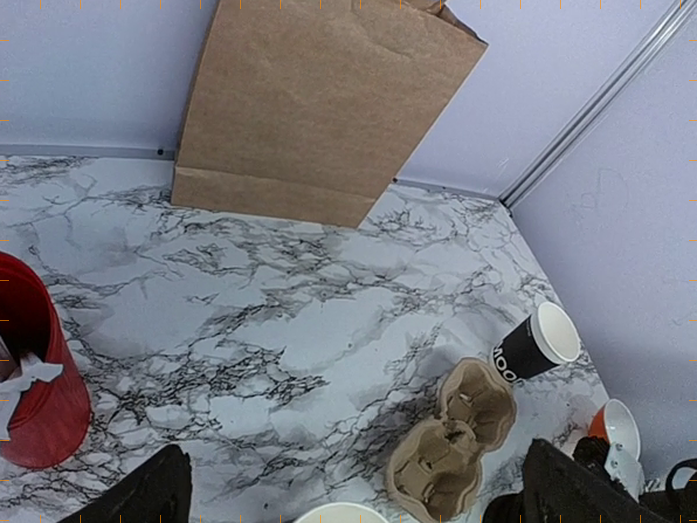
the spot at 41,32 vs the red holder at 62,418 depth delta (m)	0.098
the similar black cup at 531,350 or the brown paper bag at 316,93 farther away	similar black cup
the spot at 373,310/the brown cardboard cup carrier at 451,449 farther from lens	spot at 373,310
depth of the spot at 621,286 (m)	0.669
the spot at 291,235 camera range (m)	0.498
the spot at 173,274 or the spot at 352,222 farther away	spot at 352,222
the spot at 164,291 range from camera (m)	0.372
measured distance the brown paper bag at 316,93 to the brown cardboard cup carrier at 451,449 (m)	0.382
